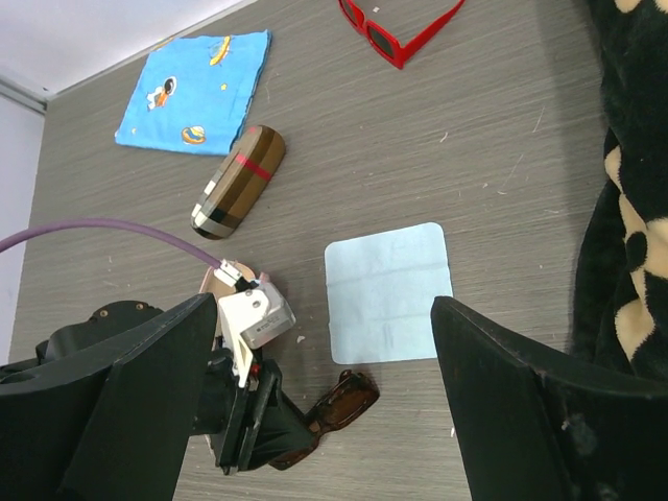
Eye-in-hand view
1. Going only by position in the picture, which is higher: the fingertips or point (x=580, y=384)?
the fingertips
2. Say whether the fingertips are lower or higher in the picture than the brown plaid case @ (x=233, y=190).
lower
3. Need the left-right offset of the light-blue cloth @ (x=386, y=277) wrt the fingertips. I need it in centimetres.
right: 6.4 centimetres
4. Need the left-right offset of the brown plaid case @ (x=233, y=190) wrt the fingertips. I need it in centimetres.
left: 11.2 centimetres
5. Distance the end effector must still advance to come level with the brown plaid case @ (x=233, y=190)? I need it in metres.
0.293 metres
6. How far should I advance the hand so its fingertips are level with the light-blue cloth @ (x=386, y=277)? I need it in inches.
7.1 inches
